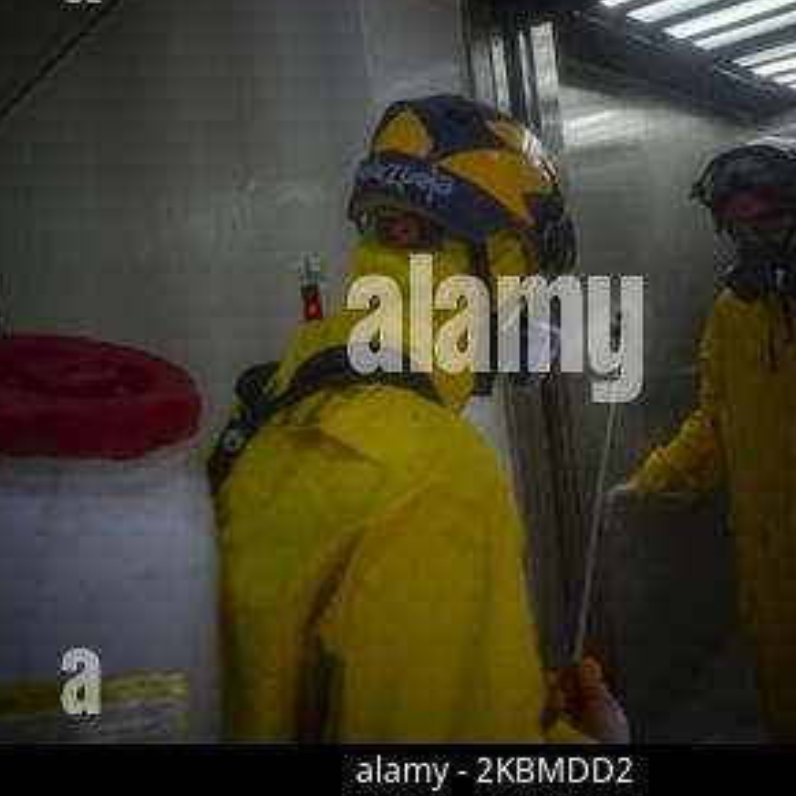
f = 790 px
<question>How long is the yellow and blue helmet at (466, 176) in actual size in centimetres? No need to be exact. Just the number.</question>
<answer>26</answer>
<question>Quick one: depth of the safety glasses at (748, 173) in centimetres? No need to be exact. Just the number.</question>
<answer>137</answer>
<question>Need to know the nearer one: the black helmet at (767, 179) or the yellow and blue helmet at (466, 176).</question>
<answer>yellow and blue helmet</answer>
